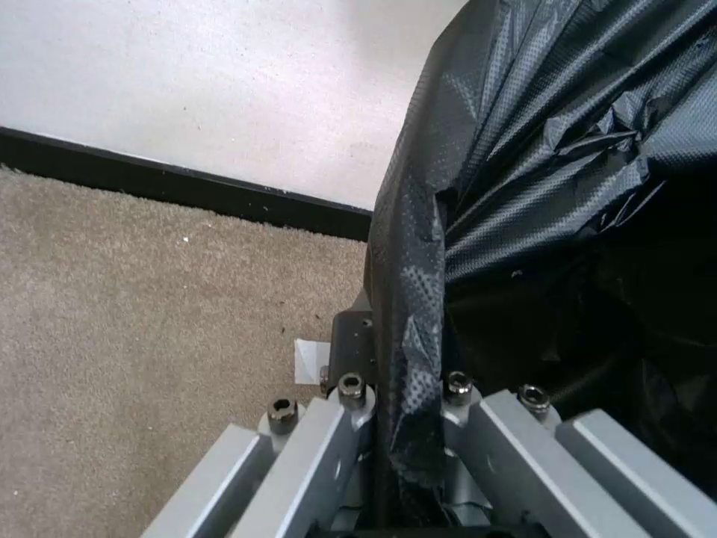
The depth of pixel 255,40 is 43cm.
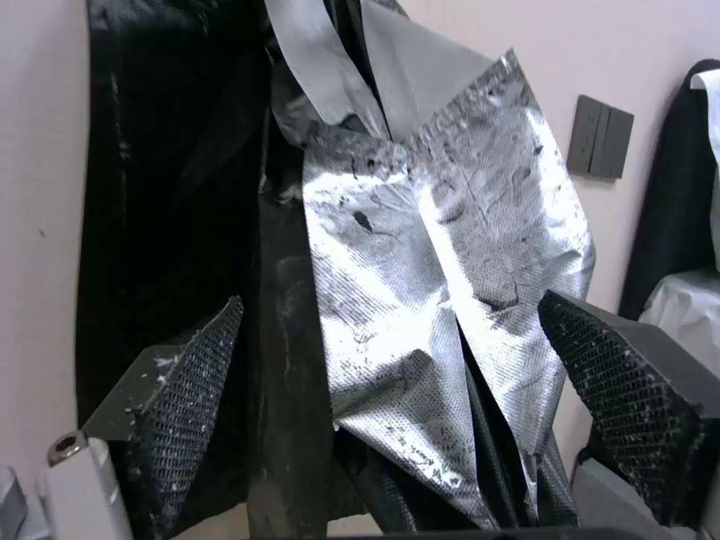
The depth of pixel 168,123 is 25cm.
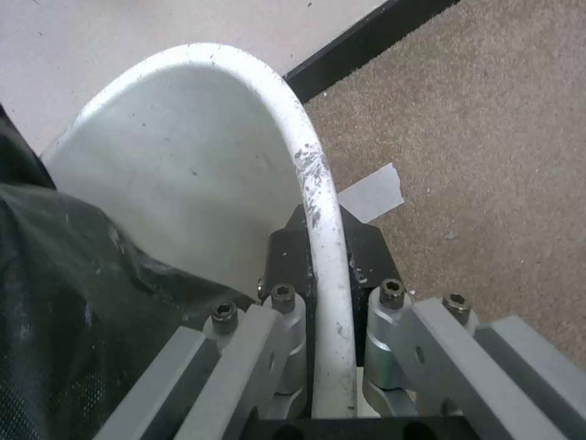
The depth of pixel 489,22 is 40cm.
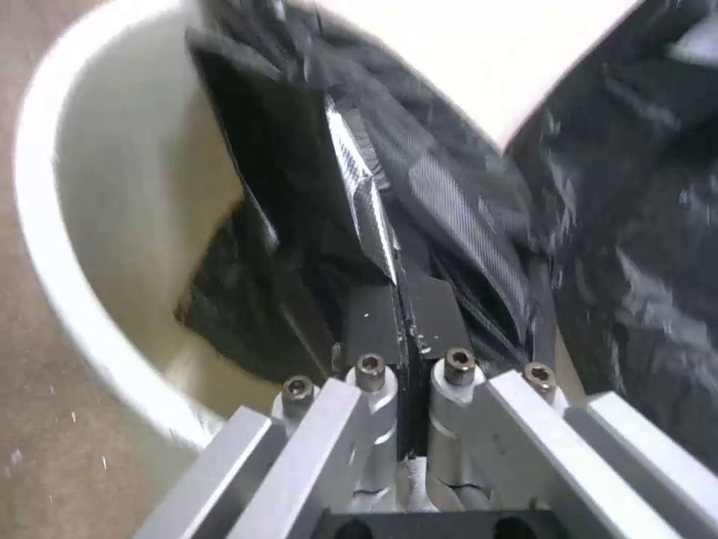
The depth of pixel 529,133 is 44cm.
